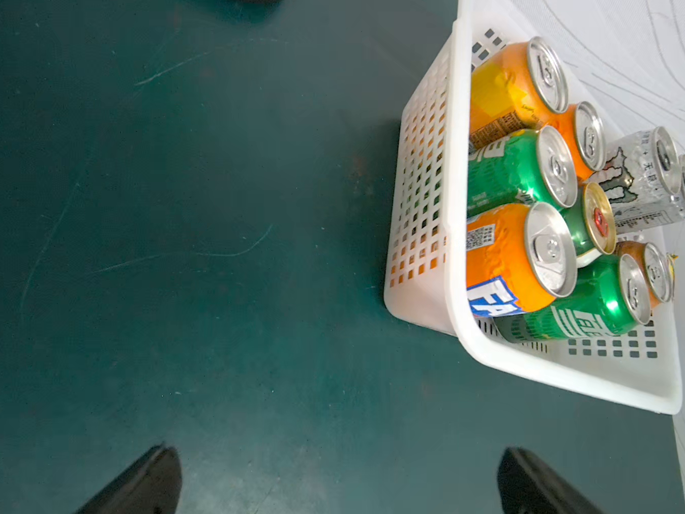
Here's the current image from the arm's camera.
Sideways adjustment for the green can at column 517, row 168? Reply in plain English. Relative to the jaws, the side-to-side position of the green can at column 517, row 168 is 11.5 cm to the right.
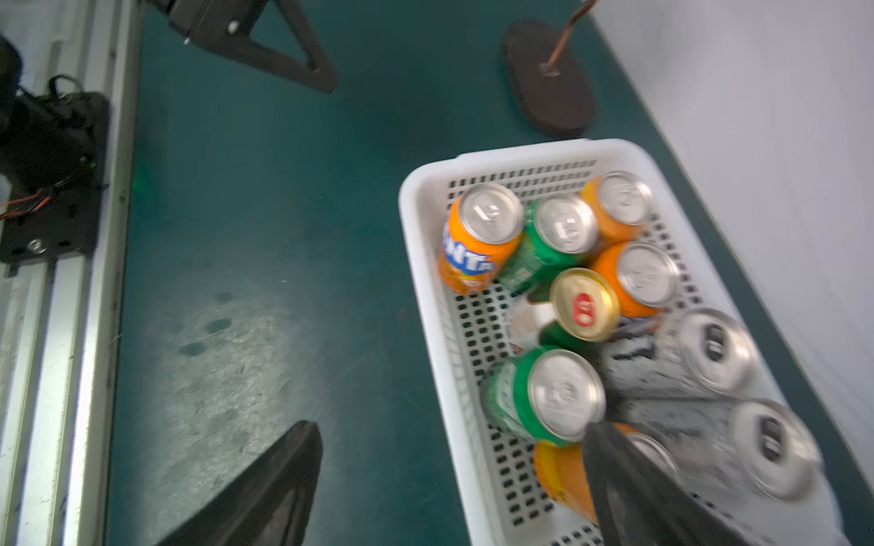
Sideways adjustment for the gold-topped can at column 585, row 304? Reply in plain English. Relative to the jaws, the side-to-side position of the gold-topped can at column 585, row 304 is 10.7 cm to the right.
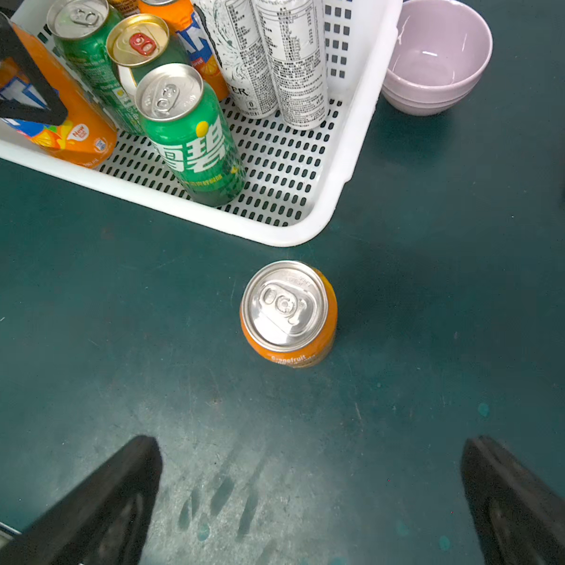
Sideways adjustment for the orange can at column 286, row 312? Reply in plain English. Relative to the jaws, the side-to-side position of the orange can at column 286, row 312 is 1.2 cm to the left.
